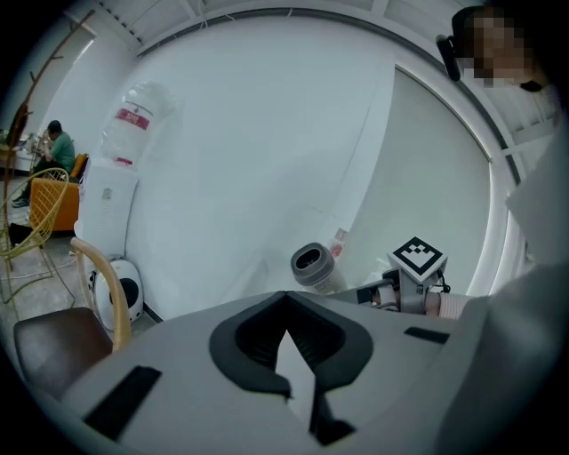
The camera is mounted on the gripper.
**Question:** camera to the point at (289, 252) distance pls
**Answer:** About 462 mm.

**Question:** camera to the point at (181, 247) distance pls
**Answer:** About 501 mm.

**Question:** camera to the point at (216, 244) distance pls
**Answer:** About 485 mm.

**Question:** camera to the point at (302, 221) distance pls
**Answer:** About 455 mm.

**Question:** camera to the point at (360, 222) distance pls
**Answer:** About 604 mm.

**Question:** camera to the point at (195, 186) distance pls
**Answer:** About 485 mm.

